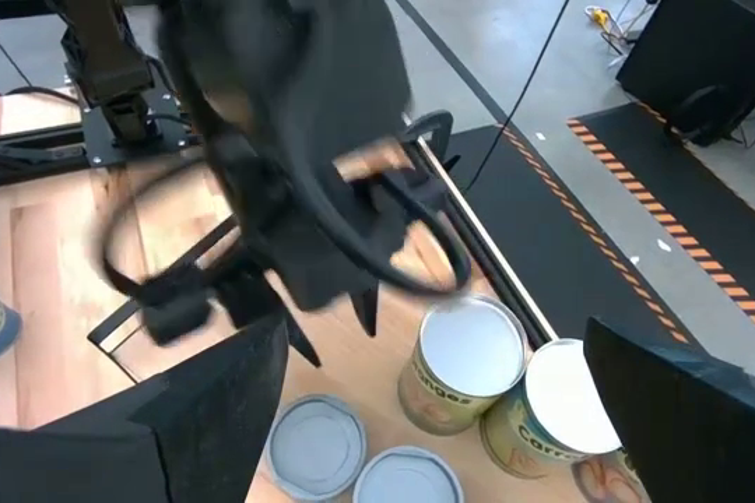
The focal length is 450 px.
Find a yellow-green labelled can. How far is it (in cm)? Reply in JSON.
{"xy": [464, 368], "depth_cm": 26.8}
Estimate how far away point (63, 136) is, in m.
0.624
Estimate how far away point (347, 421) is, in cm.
30.7
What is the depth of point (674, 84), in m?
2.173
